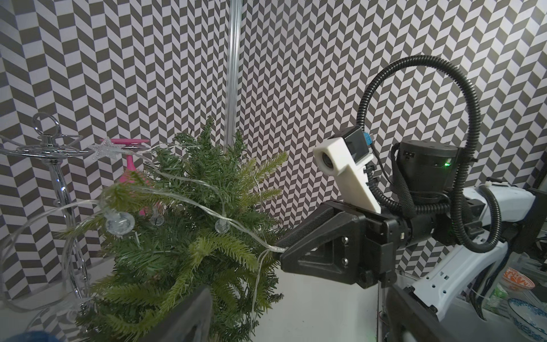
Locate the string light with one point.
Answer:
[222,226]

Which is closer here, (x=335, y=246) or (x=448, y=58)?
(x=335, y=246)

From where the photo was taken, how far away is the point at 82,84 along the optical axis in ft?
1.39

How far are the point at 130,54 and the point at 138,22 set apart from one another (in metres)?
0.08

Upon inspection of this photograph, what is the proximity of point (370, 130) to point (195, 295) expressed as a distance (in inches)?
26.46

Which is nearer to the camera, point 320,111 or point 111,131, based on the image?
point 111,131

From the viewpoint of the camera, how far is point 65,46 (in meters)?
0.39

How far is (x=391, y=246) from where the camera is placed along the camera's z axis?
0.17 meters

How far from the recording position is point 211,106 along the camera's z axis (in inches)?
29.48

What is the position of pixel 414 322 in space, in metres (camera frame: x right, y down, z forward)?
(0.049, 0.050, 0.069)

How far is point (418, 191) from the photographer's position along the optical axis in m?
0.21

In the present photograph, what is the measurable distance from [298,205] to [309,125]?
0.30m

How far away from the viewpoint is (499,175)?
521mm

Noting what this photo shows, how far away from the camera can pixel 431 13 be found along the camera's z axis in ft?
1.67

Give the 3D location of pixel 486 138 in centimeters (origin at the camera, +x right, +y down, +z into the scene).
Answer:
(56.6, -9.1, 51.9)

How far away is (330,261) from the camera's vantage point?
19.7 centimetres

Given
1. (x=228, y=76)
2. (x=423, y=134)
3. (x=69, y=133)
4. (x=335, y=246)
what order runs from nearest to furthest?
(x=335, y=246), (x=69, y=133), (x=423, y=134), (x=228, y=76)

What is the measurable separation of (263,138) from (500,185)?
2.153 ft
